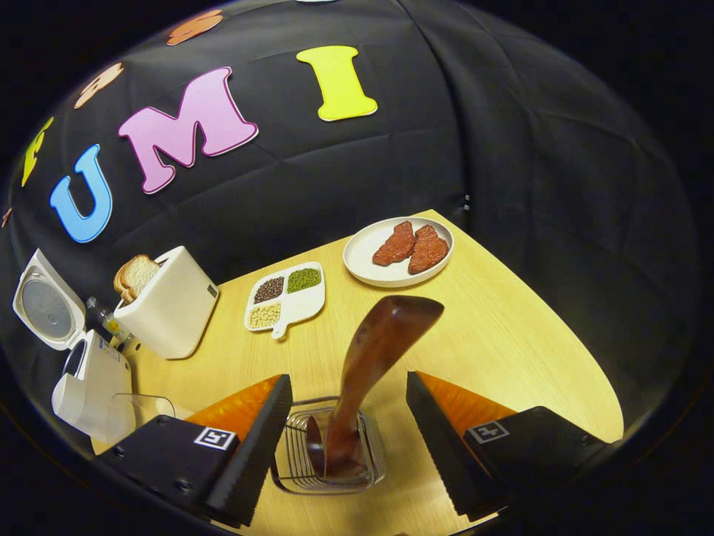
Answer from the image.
Question: Camera-to-spot at (427,118) range?
Answer: Around 55.7 centimeters.

Question: I'm checking: the spot at (167,394) further than 20 centimeters from the camera? (yes/no)
Answer: Yes.

Question: What's the camera depth reading for the spot at (378,169)?
Answer: Around 60.8 centimeters.

Question: How far is the spot at (285,175) beyond the spot at (271,313) as seen from the camera?
Answer: Around 16.9 centimeters.

Question: How far does the camera sit from the spot at (445,130)?
Answer: Around 59.2 centimeters.

Question: How far into the scene is the spot at (289,182), counting from the camera?
Answer: Around 55.6 centimeters.

Question: How far do you reckon the spot at (271,313) is from the spot at (427,118)?
Answer: Around 71.2 centimeters.

Question: What distance is there between the spot at (378,169) and the spot at (289,182)?
Answer: Around 24.2 centimeters.

